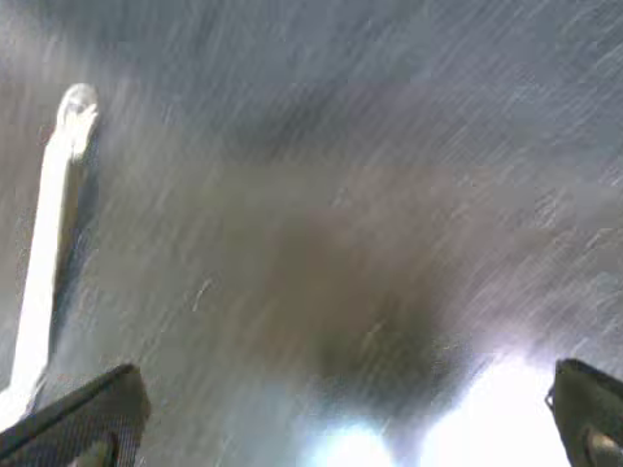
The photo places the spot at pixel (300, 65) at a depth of 24.3 cm.
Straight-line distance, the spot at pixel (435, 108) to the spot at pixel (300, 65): 8.1 cm.
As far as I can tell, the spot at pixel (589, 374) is 7.9 cm from the camera.
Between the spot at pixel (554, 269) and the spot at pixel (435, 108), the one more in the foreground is the spot at pixel (554, 269).
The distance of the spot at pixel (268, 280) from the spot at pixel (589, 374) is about 16.0 cm.
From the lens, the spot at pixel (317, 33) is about 24.5 cm away.
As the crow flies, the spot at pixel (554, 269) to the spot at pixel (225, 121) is 19.1 cm.
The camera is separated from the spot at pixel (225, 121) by 24.5 cm.
